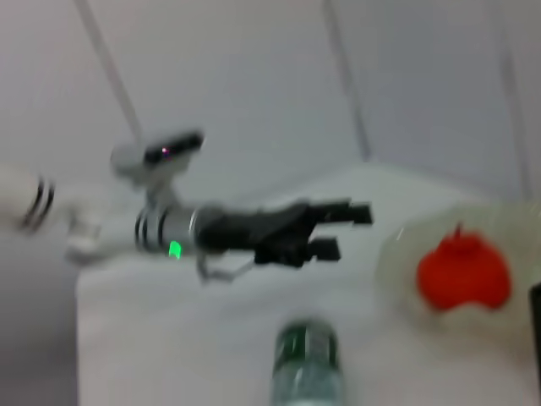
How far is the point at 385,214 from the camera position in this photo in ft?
2.52

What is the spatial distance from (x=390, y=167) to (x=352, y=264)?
353mm

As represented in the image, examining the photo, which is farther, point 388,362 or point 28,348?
point 28,348

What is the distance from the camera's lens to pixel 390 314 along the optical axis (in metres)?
0.54

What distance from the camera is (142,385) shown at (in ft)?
1.78

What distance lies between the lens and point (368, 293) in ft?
1.93

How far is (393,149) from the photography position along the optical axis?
0.94m

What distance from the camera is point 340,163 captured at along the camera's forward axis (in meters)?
1.03

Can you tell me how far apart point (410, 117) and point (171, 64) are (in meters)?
0.41

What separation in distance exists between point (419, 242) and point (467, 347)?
14.5 cm

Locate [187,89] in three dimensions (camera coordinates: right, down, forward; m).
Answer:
(-0.156, -0.202, 0.899)

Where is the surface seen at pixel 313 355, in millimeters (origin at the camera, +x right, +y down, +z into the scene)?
(30, 124, 422)

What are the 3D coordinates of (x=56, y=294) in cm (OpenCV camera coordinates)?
(-38.7, 15.9, 91.0)

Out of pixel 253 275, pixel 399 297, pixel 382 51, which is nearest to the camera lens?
pixel 399 297

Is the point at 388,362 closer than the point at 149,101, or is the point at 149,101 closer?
the point at 388,362

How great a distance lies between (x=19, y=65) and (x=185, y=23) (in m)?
0.27

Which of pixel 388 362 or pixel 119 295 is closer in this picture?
pixel 388 362

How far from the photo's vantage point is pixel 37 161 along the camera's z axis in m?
0.85

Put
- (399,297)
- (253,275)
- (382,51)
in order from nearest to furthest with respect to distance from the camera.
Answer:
(399,297), (253,275), (382,51)

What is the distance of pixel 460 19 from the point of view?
0.65 m

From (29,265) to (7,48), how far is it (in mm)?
353

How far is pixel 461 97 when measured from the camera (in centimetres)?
71.2

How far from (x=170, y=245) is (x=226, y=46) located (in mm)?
491
